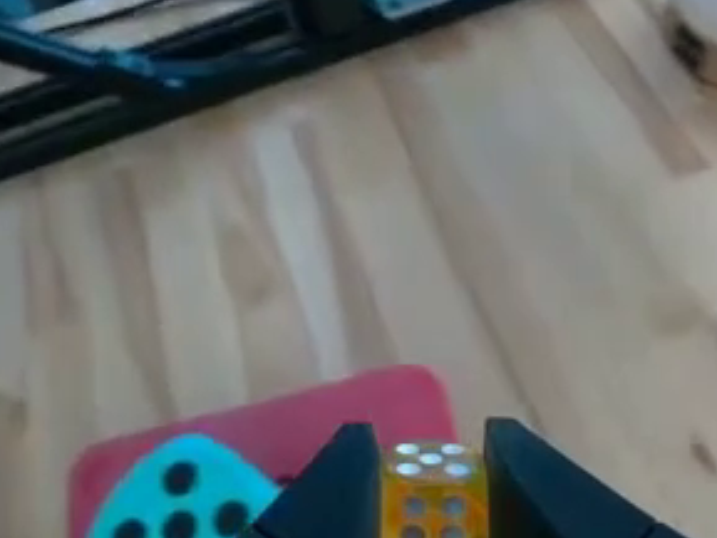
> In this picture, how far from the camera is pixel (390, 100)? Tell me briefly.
Pixel (390, 100) appears at a camera distance of 58.3 cm.
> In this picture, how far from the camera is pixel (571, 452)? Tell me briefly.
Pixel (571, 452) appears at a camera distance of 40.9 cm.
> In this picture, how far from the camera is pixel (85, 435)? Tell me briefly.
Pixel (85, 435) appears at a camera distance of 47.0 cm.
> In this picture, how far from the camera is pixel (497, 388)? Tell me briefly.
Pixel (497, 388) appears at a camera distance of 43.8 cm.
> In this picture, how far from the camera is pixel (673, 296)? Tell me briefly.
Pixel (673, 296) appears at a camera distance of 45.0 cm.
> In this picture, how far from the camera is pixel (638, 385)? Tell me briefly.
Pixel (638, 385) appears at a camera distance of 42.3 cm.
